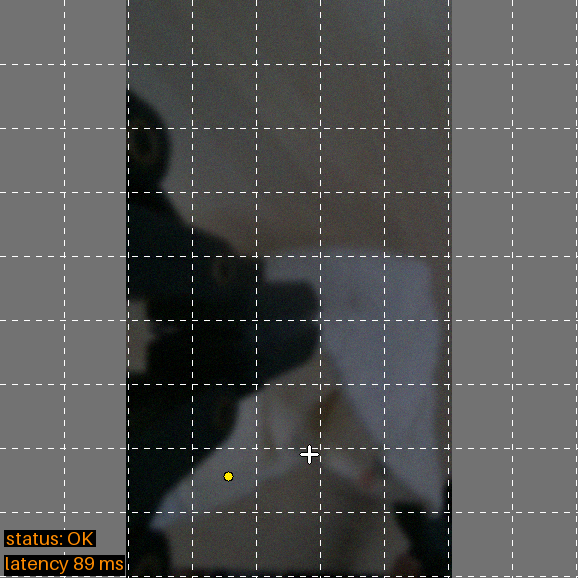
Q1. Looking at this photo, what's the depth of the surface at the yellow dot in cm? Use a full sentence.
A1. Judging by eye, the surface at the yellow dot is 23.5 centimeters from the camera.

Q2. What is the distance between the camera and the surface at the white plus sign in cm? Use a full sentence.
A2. From where the picture was taken, the surface at the white plus sign is about 25.8 centimeters away.

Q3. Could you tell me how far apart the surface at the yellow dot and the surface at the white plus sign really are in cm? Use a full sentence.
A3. As the crow flies, the surface at the yellow dot to the surface at the white plus sign is 5.3 centimeters.

